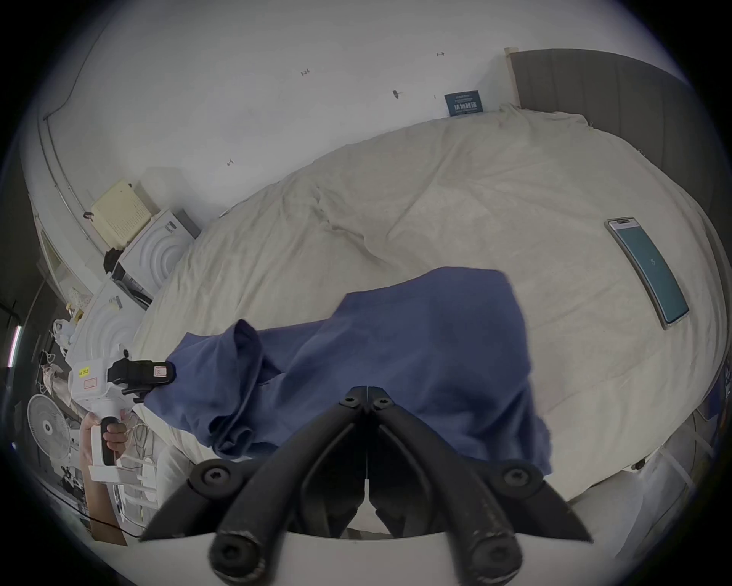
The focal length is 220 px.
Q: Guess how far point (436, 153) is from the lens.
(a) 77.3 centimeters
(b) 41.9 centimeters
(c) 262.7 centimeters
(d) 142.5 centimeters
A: (b)
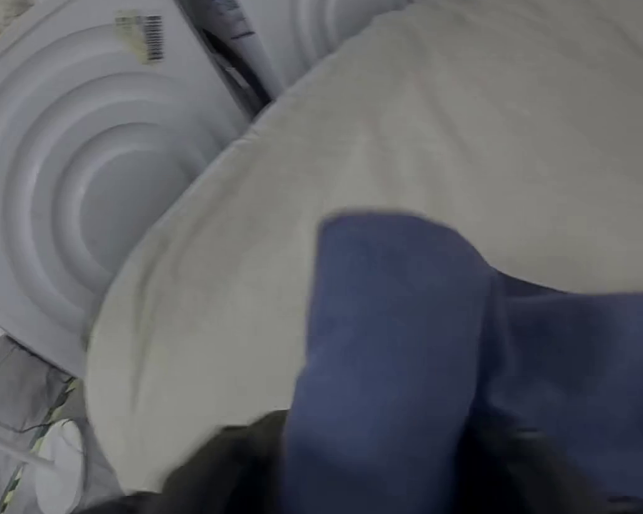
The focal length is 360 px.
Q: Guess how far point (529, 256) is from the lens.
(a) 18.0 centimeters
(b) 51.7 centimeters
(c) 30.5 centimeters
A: (a)
